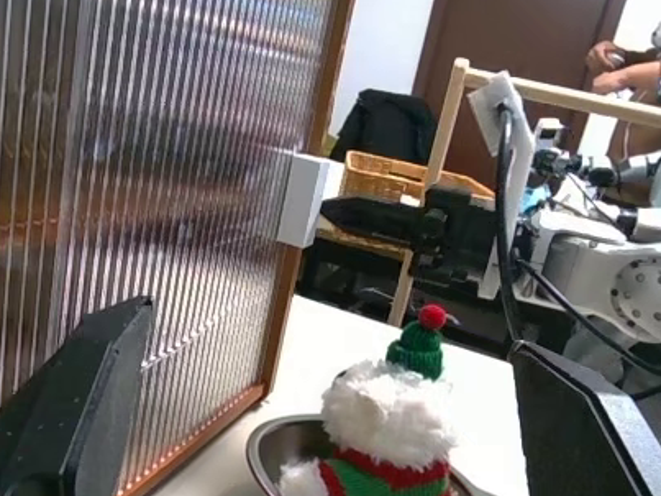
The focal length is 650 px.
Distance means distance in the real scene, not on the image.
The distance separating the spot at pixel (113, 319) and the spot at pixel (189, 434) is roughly 312 mm.
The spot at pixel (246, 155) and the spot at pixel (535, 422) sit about 265 mm from each other.
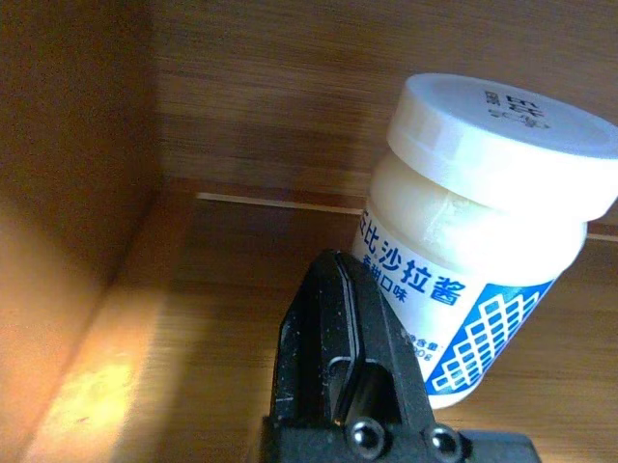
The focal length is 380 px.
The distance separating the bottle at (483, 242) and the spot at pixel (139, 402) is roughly 124 mm.
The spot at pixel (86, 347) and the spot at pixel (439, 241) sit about 137 mm from each other.
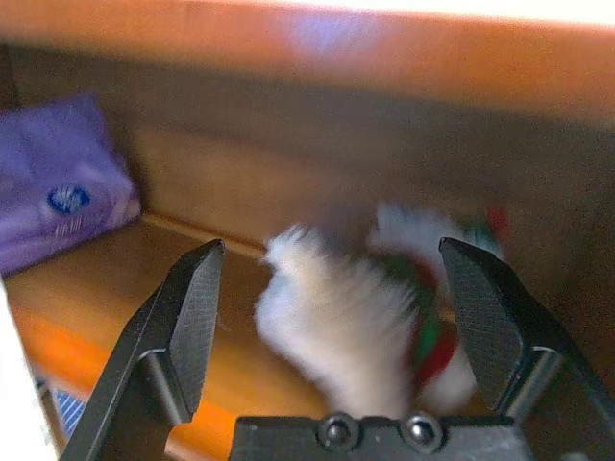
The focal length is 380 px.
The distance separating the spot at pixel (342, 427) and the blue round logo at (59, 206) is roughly 288 mm.
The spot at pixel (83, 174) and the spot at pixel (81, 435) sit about 281 mm from each other.
